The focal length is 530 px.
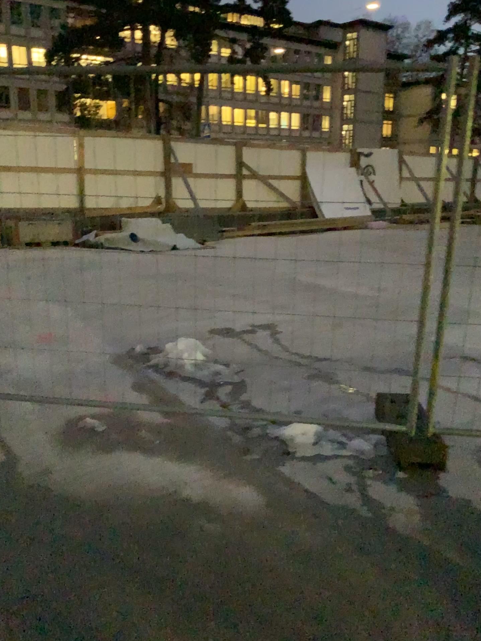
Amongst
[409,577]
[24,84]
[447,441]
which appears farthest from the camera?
[447,441]

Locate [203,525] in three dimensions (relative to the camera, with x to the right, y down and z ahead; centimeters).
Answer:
(-16, 89, 232)

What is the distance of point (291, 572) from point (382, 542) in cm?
44

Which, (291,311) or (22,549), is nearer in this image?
(22,549)

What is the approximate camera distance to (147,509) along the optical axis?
94.7 inches

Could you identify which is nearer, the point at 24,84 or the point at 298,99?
the point at 298,99

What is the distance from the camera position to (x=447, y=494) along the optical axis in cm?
255

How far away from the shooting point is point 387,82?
8.04 ft

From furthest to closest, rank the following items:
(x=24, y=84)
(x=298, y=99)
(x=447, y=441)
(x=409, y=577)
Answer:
(x=447, y=441) > (x=24, y=84) > (x=298, y=99) > (x=409, y=577)

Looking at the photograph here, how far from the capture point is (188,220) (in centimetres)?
277

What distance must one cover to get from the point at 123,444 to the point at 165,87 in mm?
1894

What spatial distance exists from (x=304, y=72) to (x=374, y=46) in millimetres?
332

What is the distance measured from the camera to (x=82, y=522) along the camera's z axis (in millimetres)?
2309

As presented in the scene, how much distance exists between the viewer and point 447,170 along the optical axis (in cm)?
251

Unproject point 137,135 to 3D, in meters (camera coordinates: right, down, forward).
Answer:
(-0.52, -0.94, 2.68)

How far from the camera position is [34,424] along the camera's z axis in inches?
124

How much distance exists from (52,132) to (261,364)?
2.25 m

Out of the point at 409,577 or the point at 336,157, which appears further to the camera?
the point at 336,157

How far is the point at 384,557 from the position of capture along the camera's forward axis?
2153mm

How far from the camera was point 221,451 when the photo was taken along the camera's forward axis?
293 centimetres

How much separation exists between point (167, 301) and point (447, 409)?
1650 mm

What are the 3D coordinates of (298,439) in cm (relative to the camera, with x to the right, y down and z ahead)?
(33, 67, 301)

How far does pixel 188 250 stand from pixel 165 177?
0.39 metres
